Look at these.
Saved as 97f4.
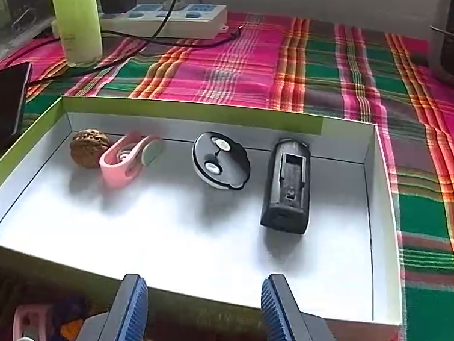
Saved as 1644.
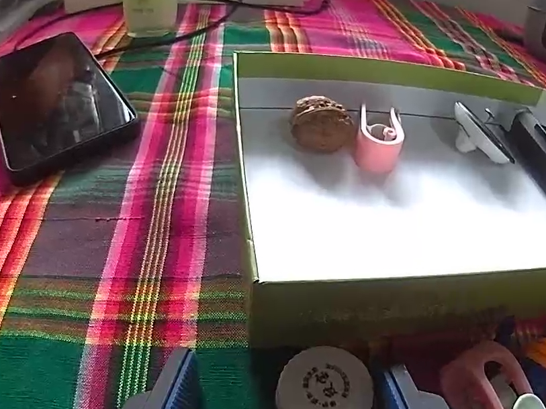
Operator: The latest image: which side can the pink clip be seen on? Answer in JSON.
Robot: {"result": "right"}
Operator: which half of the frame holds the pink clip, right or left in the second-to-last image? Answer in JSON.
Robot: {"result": "left"}
